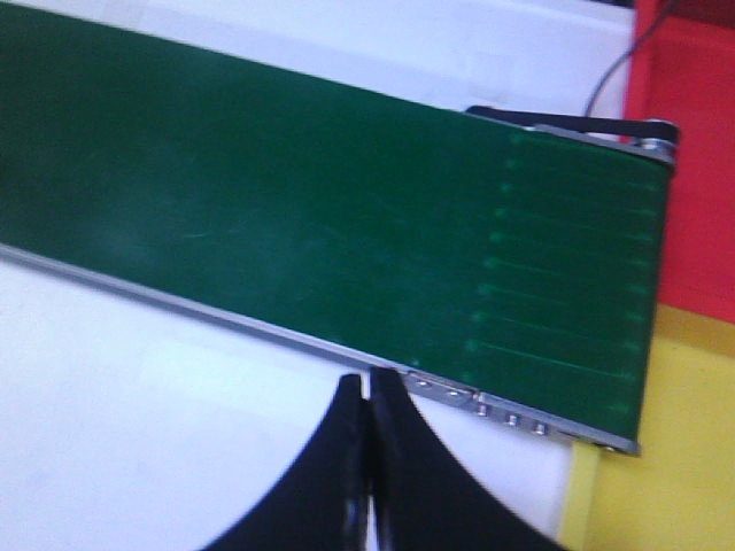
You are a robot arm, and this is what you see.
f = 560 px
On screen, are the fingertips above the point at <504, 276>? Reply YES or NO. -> NO
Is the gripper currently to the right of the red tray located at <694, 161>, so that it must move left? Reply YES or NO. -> NO
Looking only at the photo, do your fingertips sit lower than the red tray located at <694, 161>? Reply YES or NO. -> YES
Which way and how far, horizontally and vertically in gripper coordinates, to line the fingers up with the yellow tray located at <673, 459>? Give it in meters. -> right: 0.173 / down: 0.150
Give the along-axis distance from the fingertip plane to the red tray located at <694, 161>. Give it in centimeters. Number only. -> 28.9
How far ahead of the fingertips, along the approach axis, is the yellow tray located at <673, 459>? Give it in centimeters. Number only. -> 17.0
